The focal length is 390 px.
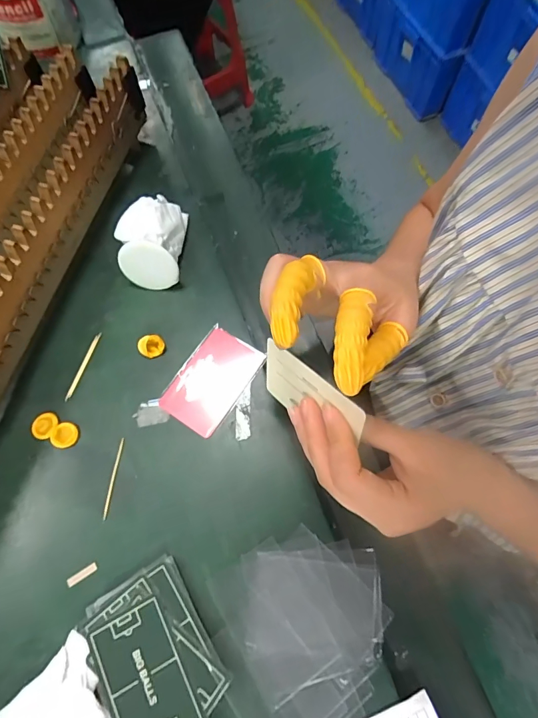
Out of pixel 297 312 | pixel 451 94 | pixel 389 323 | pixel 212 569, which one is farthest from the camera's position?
pixel 451 94

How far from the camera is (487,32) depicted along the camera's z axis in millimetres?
1169

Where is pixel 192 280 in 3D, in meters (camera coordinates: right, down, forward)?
(-0.073, -0.075, 0.377)

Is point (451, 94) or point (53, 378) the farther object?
point (451, 94)

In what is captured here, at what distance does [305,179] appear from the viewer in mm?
1366

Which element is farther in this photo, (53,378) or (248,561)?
(53,378)

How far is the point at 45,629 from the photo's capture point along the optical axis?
27.9 cm

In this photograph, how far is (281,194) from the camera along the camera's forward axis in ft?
4.361

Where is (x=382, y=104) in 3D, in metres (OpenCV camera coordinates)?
(0.425, -0.953, 1.477)

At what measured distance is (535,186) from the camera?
0.231 metres

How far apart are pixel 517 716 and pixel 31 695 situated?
3.561 feet

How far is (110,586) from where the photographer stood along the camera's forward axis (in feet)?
0.939

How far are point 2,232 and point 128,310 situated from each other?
12.3cm

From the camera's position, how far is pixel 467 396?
0.313 meters

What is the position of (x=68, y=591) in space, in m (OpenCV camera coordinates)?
(-0.146, 0.170, 0.288)

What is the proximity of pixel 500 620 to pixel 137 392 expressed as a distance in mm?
1161

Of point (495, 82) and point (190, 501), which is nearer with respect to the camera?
point (190, 501)

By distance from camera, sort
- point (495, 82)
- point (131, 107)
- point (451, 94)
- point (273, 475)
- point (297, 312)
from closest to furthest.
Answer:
1. point (297, 312)
2. point (273, 475)
3. point (131, 107)
4. point (495, 82)
5. point (451, 94)

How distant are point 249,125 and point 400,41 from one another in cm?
62.2

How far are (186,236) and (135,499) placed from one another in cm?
24.5

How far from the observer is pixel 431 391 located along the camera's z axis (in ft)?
1.119

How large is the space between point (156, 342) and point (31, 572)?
19.7 cm

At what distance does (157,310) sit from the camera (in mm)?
366
